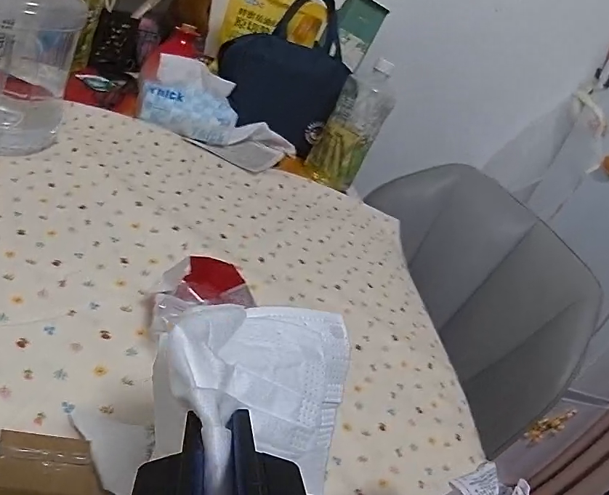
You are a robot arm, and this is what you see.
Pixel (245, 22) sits 31.3 in from the camera.
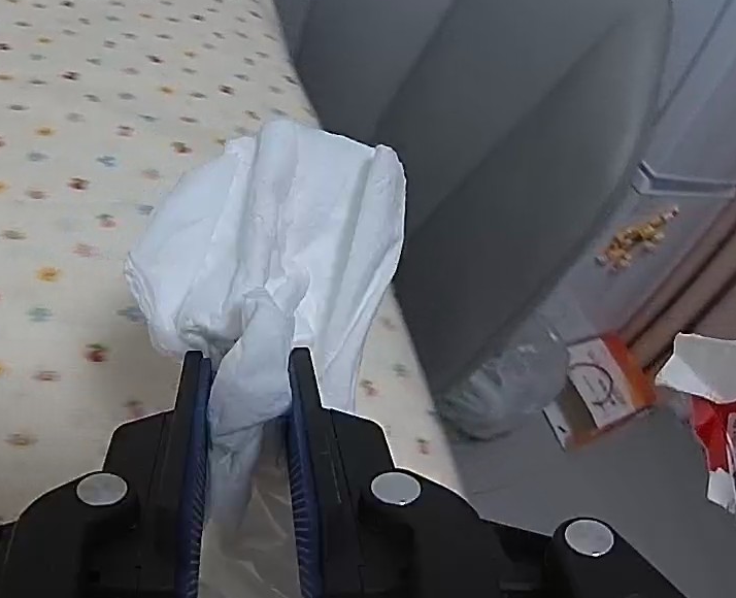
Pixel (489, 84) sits 21.4 in from the camera.
